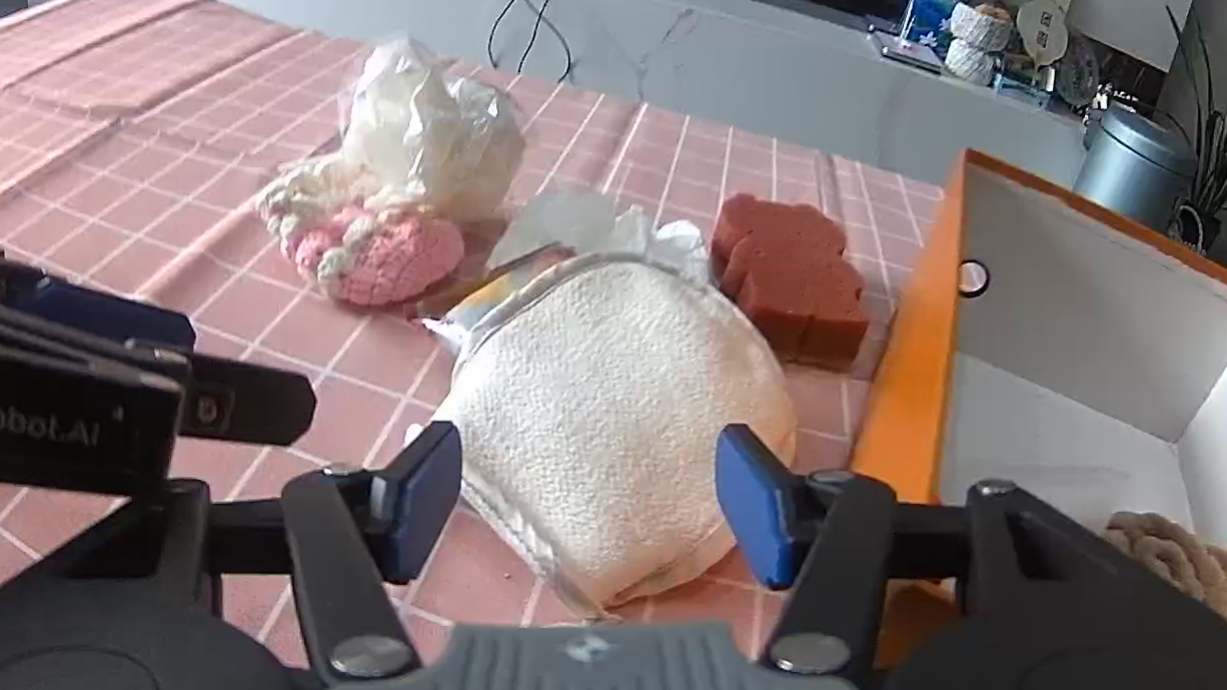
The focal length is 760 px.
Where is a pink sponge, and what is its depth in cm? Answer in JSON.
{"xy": [362, 257], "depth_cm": 34.1}
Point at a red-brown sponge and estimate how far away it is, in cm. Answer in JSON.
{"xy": [780, 261], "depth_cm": 38.5}
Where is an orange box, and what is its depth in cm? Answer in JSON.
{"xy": [1113, 371], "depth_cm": 35.4}
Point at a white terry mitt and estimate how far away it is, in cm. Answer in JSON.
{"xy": [590, 402], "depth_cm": 26.8}
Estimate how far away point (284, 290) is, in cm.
34.8
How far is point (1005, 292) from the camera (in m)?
0.369
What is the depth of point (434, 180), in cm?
33.6
